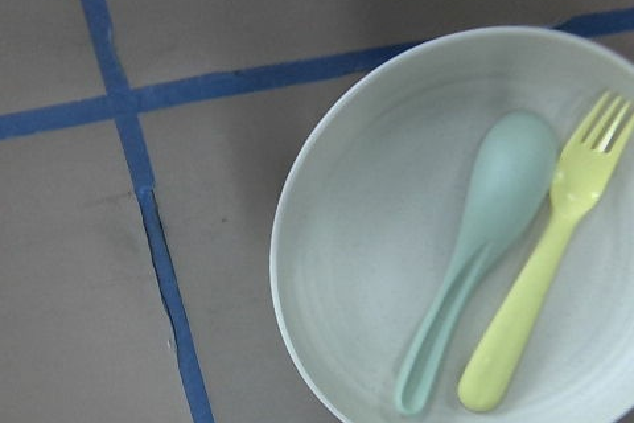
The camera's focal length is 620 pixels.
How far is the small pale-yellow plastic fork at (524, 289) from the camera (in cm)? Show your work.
Actual size: about 15.7 cm
Opposite edges: (467, 408), (619, 96)
Apparent size = sqrt((619 - 467)^2 + (408 - 96)^2) = 347 px
Depth = focal length * actual size / apparent size = 620 * 15.7 / 347 = 28.1 cm
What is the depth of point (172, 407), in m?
0.308
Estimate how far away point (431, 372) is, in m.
0.308
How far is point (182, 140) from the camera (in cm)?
27.0
